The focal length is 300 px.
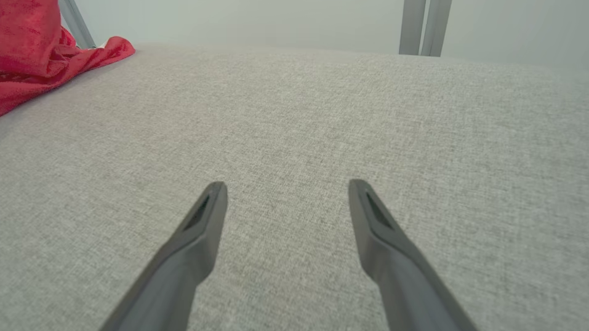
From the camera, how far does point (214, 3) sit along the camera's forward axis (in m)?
0.709

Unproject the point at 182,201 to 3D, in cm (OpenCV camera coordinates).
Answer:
(-6.0, 1.9, 16.0)

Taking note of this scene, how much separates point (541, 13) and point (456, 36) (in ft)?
0.389

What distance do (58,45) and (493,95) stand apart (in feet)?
1.429

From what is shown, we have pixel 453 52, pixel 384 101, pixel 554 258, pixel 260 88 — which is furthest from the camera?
pixel 453 52

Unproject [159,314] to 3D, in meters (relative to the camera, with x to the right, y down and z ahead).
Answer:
(-0.028, 0.031, 0.061)

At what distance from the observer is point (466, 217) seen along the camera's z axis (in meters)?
0.134

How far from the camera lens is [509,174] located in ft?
0.495

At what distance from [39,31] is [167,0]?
538mm

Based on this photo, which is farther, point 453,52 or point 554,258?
point 453,52

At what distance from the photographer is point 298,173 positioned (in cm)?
16.5

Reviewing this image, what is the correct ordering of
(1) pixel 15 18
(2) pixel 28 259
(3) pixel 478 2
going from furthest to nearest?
(3) pixel 478 2 > (1) pixel 15 18 > (2) pixel 28 259

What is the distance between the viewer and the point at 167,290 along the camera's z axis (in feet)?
0.217

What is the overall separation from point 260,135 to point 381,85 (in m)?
0.108

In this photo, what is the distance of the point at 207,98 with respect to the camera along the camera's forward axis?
249mm

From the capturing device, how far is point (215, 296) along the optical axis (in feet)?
0.390

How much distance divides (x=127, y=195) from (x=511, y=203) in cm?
19.4

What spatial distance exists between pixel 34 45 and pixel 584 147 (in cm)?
47.2

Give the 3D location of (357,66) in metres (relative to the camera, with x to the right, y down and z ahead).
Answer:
(0.057, -0.089, 0.276)

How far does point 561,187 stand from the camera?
0.142 m

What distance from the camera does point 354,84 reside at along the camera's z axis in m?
0.243

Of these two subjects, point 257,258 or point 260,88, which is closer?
point 257,258
